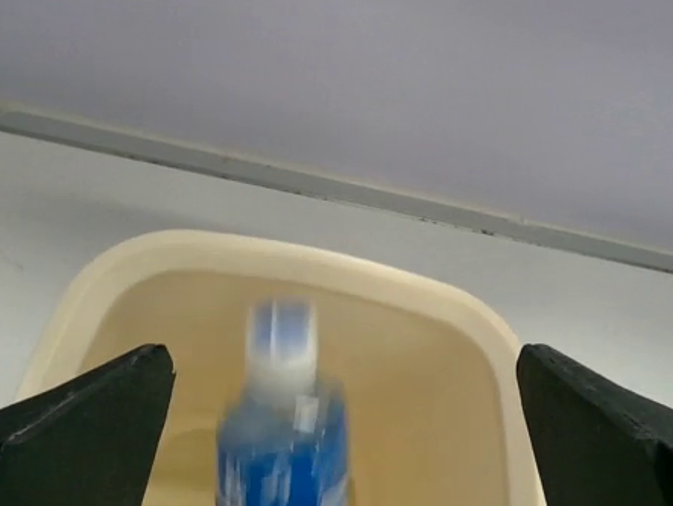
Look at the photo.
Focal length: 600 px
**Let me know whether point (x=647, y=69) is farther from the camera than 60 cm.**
no

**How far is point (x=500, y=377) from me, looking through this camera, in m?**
0.261 m

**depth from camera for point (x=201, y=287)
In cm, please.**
26.5 cm

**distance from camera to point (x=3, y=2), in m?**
0.501 m

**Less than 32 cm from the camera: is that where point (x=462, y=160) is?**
no

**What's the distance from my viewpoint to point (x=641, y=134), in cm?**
53.9 cm

